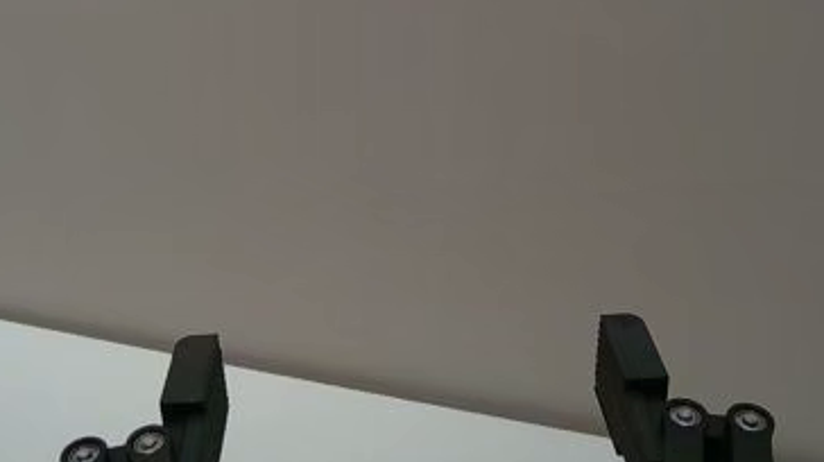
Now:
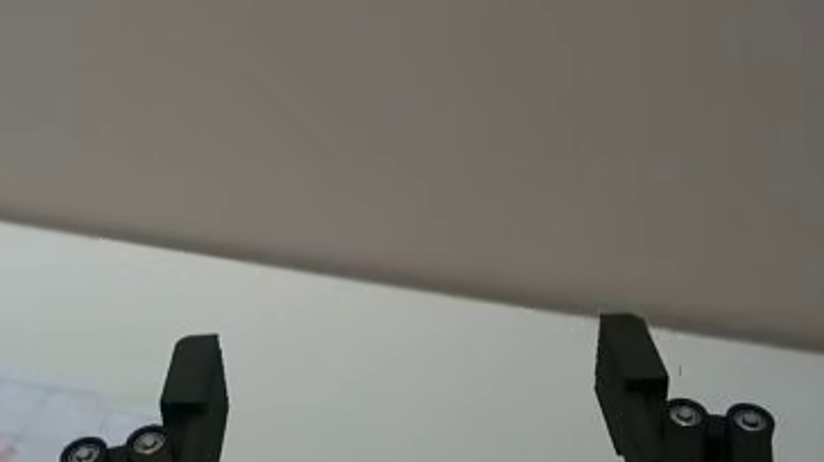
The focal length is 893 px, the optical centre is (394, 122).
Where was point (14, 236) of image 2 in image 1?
[71, 348]
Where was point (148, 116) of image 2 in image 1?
[213, 229]
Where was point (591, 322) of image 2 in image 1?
hidden
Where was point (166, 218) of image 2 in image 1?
[226, 332]
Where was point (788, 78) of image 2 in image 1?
out of view
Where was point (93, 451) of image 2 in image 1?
on the gripper
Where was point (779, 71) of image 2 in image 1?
out of view
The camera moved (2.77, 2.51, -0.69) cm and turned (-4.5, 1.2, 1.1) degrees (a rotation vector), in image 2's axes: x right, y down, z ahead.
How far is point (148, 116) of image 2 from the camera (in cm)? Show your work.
Match in image 1: (213, 229)
Lens distortion: small
Corrected for the turn = (213, 229) rotated by (4.5, -1.2, -1.1) degrees = (196, 162)
Parallax in x = 196 − 148 = 48 px
Pixels from centre = 196 − 394 = -198 px
Depth = (focal length × move right − pixels from centre × move ahead) ÷ parallax = (893 × 2.77 − (-198) × (-0.69)) ÷ 48 = (2473.61 − 136.62) ÷ 48 = 2336.99 ÷ 48 = 48.7 cm
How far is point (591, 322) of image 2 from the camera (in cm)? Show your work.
Match in image 1: hidden, so can't triangulate
Depth by eye ≈ 45.9 cm
